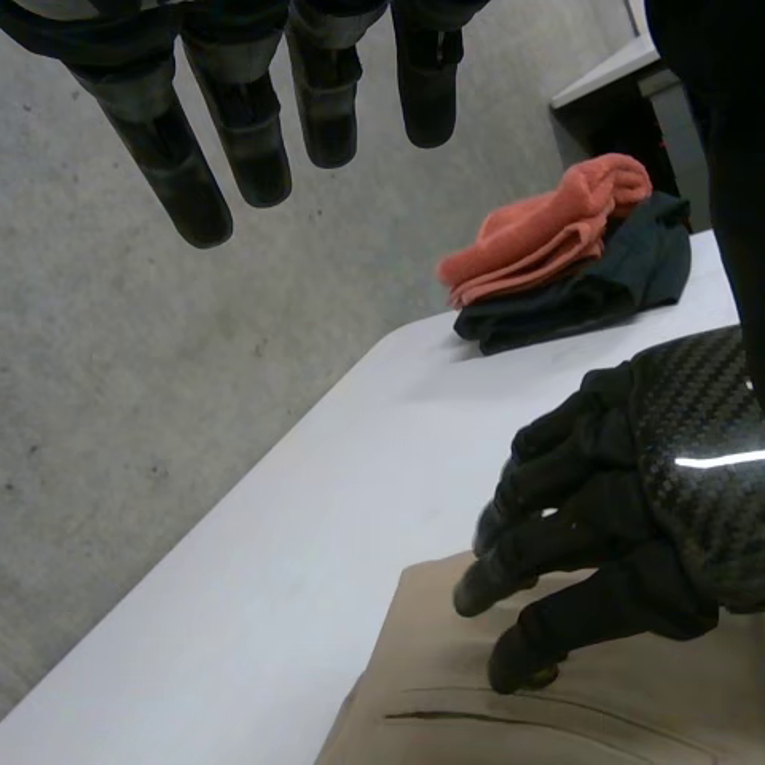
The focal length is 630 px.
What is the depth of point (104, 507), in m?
0.624
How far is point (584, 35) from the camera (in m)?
1.956
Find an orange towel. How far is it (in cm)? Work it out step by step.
Position in the image: (533, 238)
Edges: (451, 289), (647, 176)
Size in pixels = sqrt((647 - 451)^2 + (289 - 176)^2) = 226 px
Real size ≈ 23.7 cm
Distance from the camera = focal length * real size / size in pixels = 630 * 23.7 / 226 = 66.1 cm
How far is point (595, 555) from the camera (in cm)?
19.3
